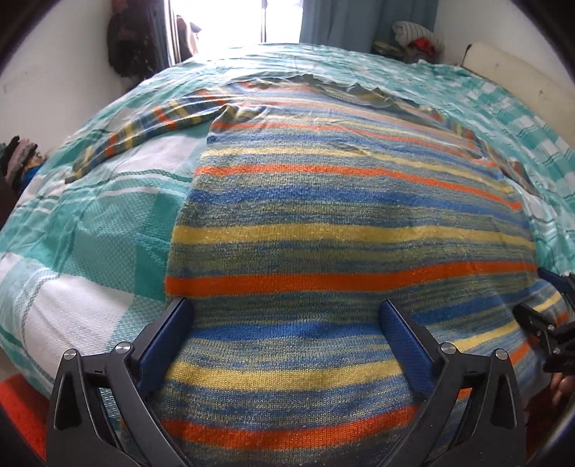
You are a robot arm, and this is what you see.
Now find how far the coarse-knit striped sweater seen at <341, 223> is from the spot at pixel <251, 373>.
About 8.6 centimeters
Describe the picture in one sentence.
A striped knit sweater lies spread out on a bed with a teal and white cover, with dark gripper fingers at the bottom of the view.
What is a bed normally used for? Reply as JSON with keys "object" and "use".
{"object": "bed", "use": "sleeping or resting"}
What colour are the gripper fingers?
Black or very dark grey
